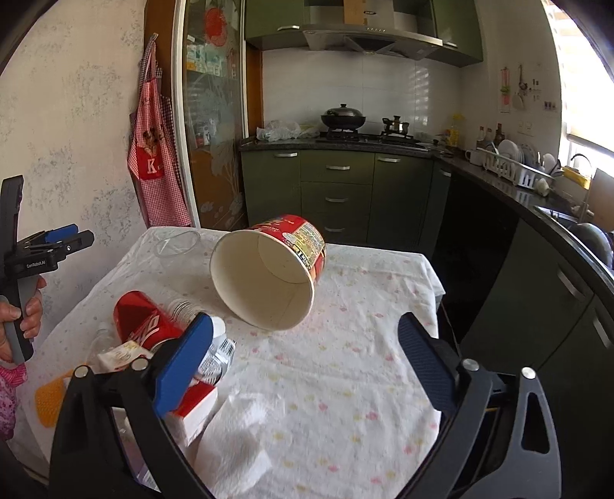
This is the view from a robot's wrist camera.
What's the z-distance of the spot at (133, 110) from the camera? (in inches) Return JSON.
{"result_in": 30.1}

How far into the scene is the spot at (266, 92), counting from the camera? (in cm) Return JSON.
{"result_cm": 163.3}

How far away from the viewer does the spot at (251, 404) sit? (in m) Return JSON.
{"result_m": 0.198}

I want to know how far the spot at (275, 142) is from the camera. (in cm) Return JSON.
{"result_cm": 146.6}

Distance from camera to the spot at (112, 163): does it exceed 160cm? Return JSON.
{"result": false}

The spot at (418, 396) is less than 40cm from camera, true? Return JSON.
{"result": true}

